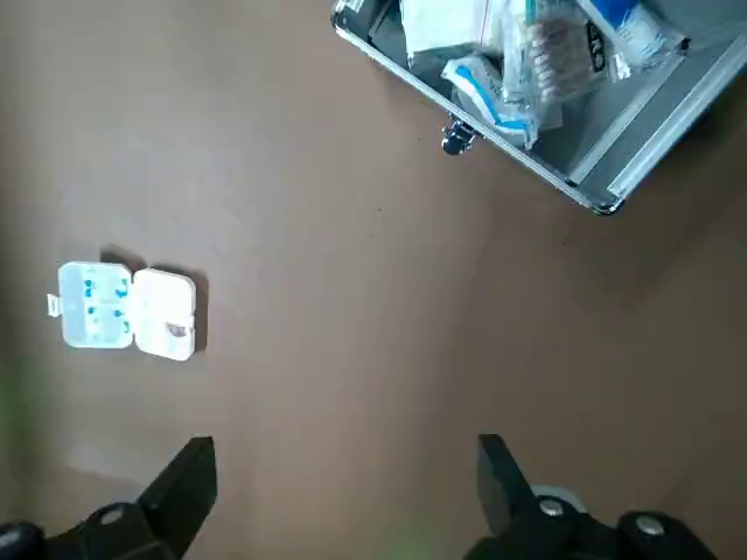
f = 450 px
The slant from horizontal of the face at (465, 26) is 19°.
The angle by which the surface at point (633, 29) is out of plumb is 77°.
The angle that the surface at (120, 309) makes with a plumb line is 79°.
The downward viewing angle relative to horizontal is 69°.
